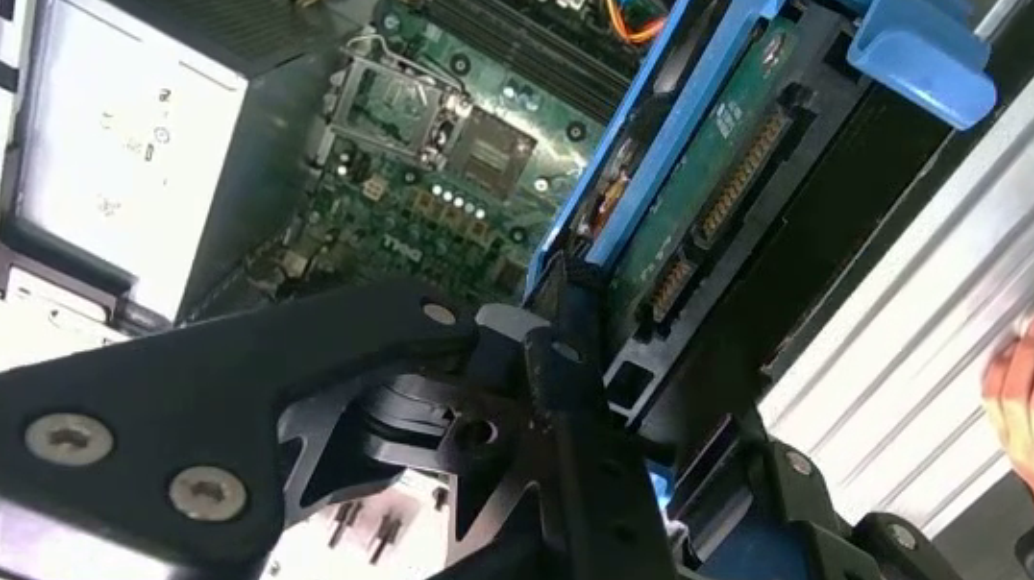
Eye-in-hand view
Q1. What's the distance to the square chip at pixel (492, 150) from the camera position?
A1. 45.2 cm

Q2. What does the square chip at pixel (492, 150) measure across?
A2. 4.1 cm

